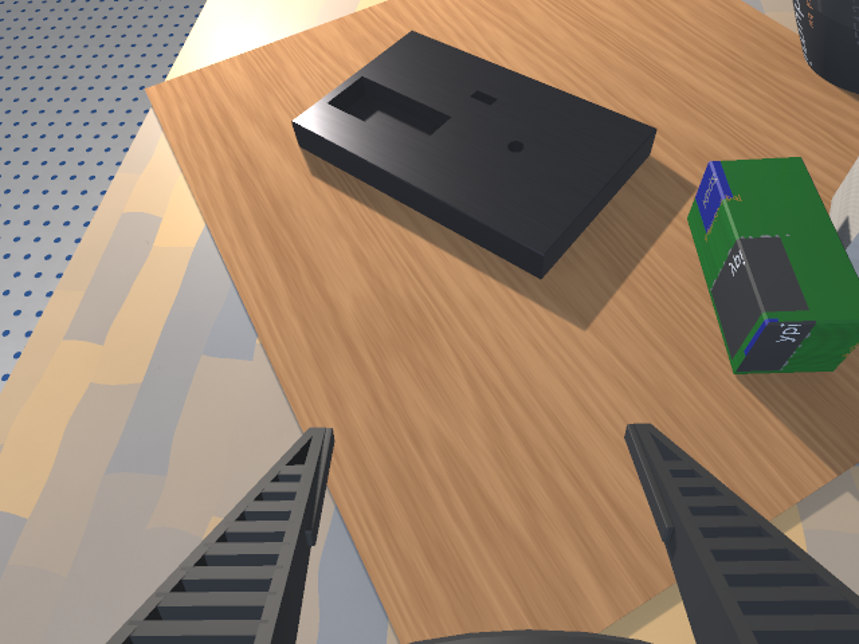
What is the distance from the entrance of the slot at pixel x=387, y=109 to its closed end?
~1.1 centimetres.
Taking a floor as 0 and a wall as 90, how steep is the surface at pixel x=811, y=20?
~62°.
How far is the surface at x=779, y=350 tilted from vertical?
~0°.
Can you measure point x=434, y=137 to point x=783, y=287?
~15.5 centimetres.
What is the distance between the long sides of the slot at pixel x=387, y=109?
~2.5 centimetres.
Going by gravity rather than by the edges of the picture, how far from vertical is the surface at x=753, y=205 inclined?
~90°.
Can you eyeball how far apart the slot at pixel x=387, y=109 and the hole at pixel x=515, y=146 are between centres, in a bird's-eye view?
~6.5 centimetres.
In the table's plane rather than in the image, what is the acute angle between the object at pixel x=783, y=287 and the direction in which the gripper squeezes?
~89°.
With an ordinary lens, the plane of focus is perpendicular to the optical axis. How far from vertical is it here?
~56°.
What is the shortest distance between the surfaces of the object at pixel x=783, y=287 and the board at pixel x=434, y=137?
~3.1 centimetres.
